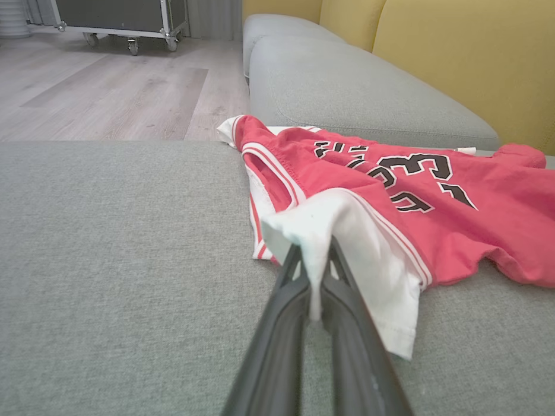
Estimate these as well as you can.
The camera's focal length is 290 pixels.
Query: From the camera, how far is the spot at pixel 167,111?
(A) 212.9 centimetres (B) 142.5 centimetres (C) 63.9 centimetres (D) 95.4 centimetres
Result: (B)
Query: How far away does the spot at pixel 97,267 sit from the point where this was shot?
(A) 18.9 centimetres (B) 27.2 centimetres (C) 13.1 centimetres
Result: (A)
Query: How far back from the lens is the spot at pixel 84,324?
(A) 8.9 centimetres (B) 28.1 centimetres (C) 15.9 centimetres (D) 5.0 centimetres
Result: (C)
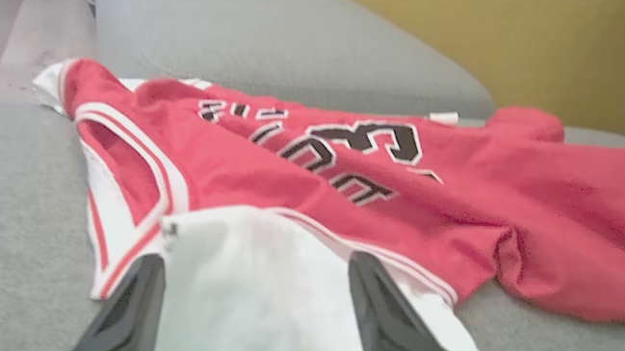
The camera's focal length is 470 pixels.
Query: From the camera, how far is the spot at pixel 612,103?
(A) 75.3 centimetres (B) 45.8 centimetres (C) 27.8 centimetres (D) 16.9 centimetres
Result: (A)
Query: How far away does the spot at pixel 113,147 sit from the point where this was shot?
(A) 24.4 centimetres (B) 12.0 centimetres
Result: (A)
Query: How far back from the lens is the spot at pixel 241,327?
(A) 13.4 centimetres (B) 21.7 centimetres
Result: (A)
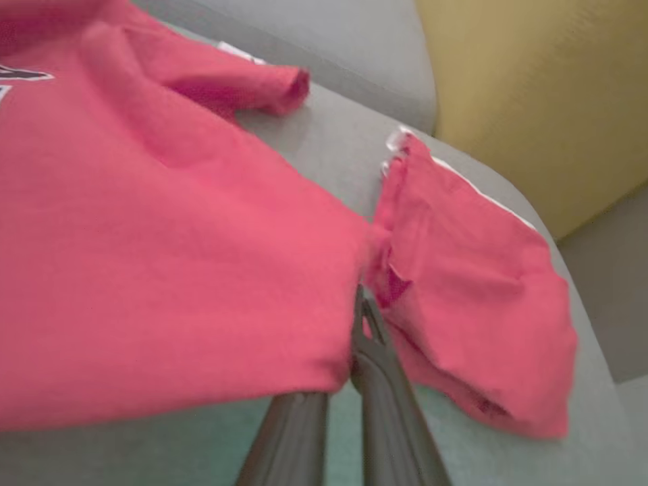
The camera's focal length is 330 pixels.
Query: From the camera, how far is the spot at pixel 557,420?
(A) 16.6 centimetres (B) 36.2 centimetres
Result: (A)
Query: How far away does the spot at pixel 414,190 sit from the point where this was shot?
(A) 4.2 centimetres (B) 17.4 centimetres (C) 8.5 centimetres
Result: (B)
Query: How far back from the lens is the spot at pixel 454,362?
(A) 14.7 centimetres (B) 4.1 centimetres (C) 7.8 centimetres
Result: (A)
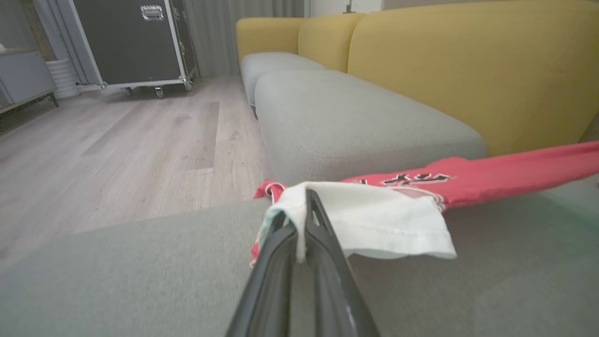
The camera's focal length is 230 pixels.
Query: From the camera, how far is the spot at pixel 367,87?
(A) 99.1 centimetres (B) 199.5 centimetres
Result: (A)
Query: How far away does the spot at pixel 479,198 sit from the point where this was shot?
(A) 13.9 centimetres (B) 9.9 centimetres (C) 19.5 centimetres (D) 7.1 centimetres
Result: (C)
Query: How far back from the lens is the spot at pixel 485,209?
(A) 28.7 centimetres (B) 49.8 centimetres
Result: (A)
